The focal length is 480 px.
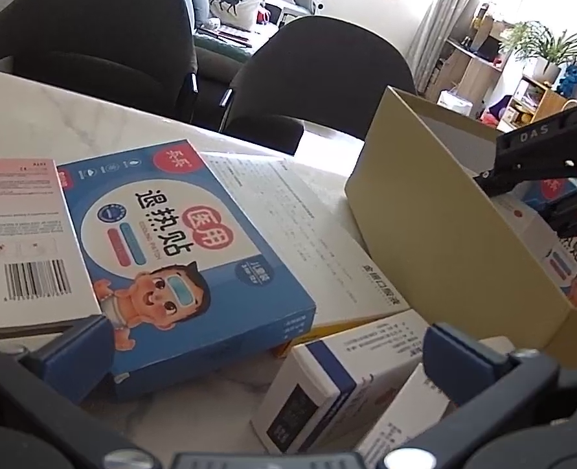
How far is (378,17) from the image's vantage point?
14.434ft

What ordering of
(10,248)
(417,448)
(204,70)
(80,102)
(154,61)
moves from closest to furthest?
(417,448) → (10,248) → (80,102) → (154,61) → (204,70)

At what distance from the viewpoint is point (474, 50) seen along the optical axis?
437.6 centimetres

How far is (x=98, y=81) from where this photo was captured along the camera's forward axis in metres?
1.06

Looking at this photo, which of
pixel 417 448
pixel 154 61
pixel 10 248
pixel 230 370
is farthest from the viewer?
pixel 154 61

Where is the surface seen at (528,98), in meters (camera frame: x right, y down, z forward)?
(1.787, -0.980, 3.138)

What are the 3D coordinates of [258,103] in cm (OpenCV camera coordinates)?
(-6.6, -28.8, 103.0)

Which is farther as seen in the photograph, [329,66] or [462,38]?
[462,38]

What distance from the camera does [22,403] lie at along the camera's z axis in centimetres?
7.1

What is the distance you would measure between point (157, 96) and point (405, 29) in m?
4.06

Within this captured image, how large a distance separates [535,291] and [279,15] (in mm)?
3514

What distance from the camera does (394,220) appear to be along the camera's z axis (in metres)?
0.36

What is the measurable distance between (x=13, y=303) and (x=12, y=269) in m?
0.02

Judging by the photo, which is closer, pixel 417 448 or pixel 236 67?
pixel 417 448

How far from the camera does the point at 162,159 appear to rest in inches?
12.45

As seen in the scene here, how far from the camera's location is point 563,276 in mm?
426

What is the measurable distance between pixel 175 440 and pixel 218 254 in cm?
10.0

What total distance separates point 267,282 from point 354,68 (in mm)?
920

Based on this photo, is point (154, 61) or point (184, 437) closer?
point (184, 437)

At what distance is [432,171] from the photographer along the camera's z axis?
314 mm

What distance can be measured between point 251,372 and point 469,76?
14.609ft

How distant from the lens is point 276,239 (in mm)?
314

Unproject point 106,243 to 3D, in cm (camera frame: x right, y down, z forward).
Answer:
(-9.8, 0.5, 24.8)
